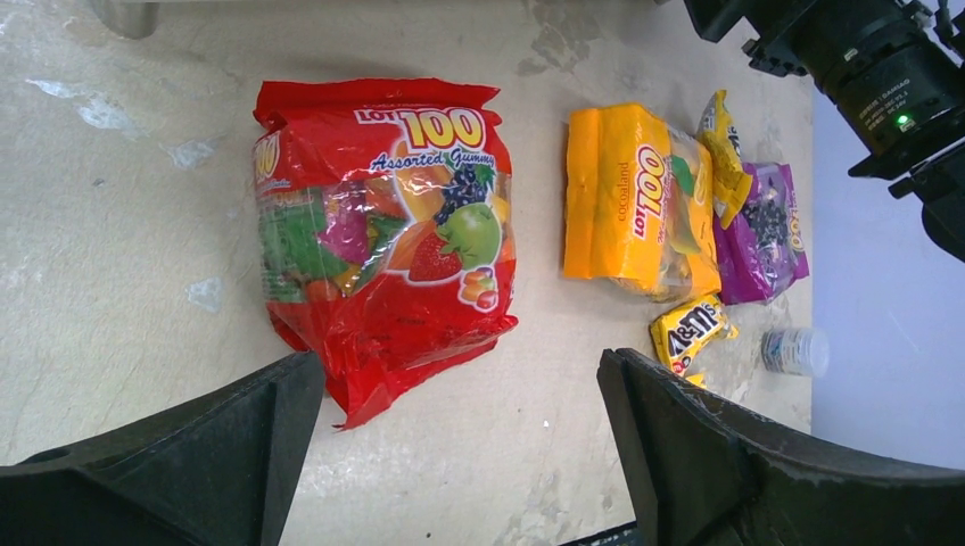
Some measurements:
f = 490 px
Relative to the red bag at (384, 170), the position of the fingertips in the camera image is lower.
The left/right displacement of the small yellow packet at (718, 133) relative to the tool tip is 22.3 centimeters right.
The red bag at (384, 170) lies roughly 10.7 centimeters from the fingertips.
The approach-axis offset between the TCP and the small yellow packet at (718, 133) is 32.6 centimeters.
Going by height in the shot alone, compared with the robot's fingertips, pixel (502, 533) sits lower.
